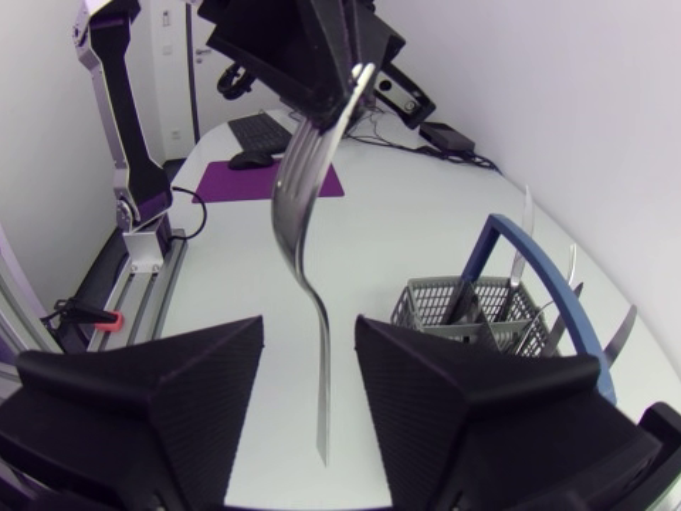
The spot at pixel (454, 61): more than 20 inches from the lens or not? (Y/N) Y.
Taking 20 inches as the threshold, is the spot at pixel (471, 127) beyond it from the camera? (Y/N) Y.
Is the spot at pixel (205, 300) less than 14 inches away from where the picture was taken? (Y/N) N.
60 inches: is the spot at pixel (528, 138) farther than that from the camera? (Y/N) N.
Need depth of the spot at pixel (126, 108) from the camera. I'd estimate 12.7 inches.
